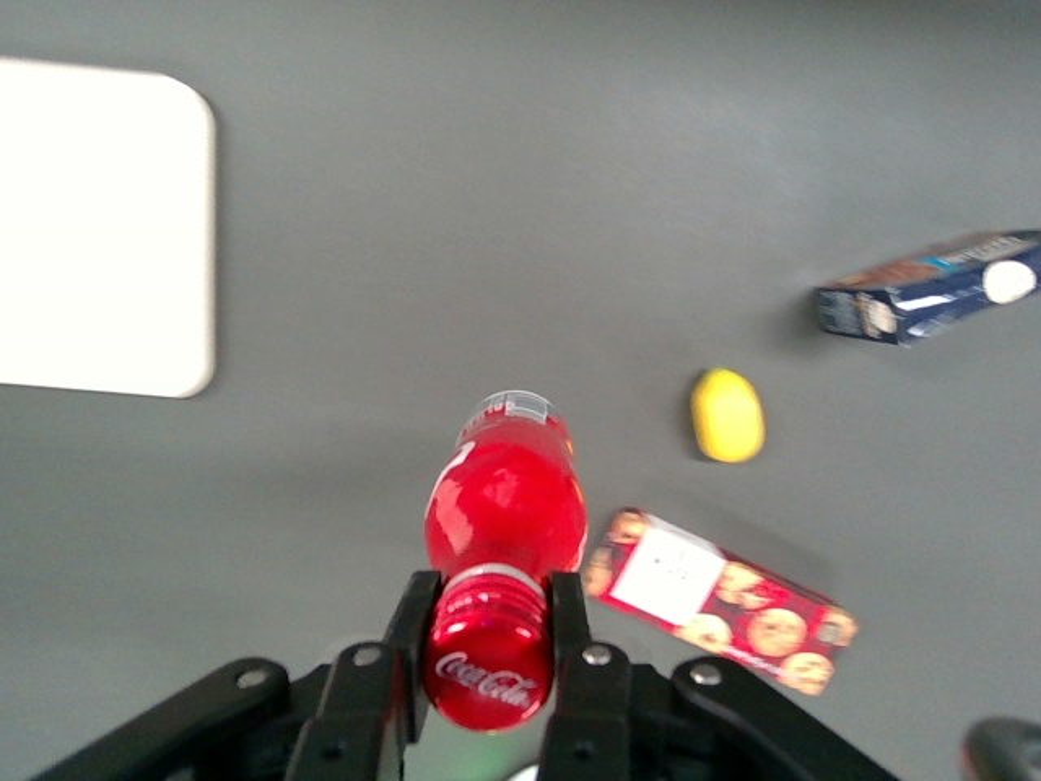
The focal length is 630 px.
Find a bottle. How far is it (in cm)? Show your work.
Pixel: (508, 527)
Edges: (429, 559), (579, 561)
Size in the image = sqrt((579 - 429)**2 + (561 - 559)**2) = 150 px
Actual size ~ 4.5 cm
Depth = focal length * actual size / size in the image = 630 * 4.5 / 150 = 18.9 cm
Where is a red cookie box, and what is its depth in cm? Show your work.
Pixel: (653, 570)
Edges: (599, 545), (836, 656)
Size in the image = sqrt((836 - 599)**2 + (656 - 545)**2) = 262 px
Actual size ~ 24.9 cm
Depth = focal length * actual size / size in the image = 630 * 24.9 / 262 = 59.9 cm
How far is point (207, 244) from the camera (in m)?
0.534
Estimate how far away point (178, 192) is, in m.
0.525
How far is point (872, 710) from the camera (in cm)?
63.5
